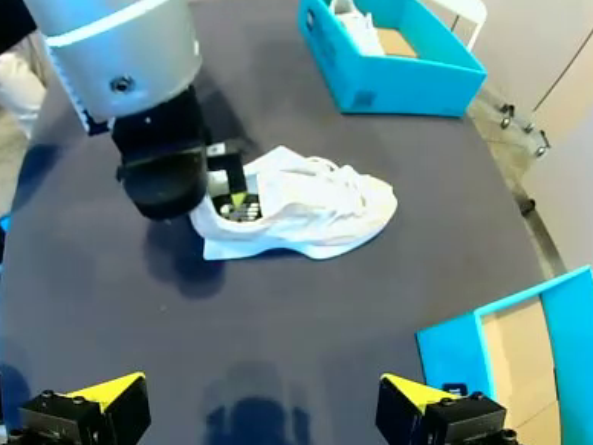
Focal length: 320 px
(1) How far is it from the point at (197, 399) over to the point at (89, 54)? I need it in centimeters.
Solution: 38.1 centimeters
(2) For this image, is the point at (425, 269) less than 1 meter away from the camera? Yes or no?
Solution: yes
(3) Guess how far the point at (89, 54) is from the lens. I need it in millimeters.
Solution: 141 millimeters
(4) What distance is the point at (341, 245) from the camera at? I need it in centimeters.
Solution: 44.2 centimeters
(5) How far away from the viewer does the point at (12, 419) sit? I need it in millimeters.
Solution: 267 millimeters
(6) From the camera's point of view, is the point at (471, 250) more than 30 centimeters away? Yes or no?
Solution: yes
